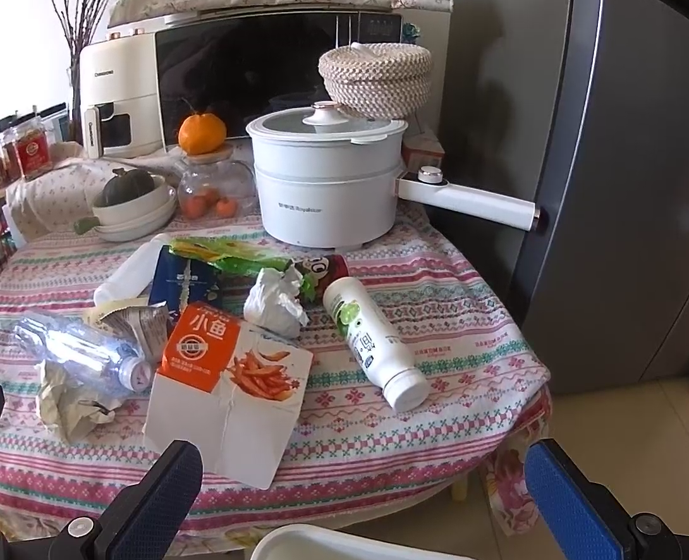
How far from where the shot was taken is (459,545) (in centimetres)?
47.5

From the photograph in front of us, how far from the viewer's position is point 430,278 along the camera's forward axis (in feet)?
1.64

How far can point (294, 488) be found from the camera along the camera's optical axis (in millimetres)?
283

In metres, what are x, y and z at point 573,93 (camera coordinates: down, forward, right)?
(-0.249, 0.393, 0.281)

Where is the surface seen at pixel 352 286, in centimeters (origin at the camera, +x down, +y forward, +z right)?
(0.6, 41.6, 0.8)

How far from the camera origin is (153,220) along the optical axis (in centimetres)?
61.0

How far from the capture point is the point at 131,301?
42.5cm

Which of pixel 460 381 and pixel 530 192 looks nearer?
pixel 460 381

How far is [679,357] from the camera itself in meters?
0.67

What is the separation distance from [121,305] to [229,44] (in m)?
0.47

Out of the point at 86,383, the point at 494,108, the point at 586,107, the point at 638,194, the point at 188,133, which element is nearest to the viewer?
the point at 86,383

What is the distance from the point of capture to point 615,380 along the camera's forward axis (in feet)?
2.21

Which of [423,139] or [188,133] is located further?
[423,139]

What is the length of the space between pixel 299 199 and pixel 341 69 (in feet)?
0.63

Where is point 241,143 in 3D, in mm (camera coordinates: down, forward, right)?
(-242, 642, -180)

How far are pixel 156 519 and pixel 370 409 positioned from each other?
11.09 inches

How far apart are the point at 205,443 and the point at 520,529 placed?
0.44m

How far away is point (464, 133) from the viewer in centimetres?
77.9

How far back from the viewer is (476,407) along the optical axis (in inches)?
12.80

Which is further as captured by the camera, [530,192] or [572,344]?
[572,344]

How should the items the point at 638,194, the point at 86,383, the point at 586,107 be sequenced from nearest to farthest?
the point at 86,383 → the point at 586,107 → the point at 638,194

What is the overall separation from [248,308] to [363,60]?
36.3cm

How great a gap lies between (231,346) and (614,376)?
76.3 cm
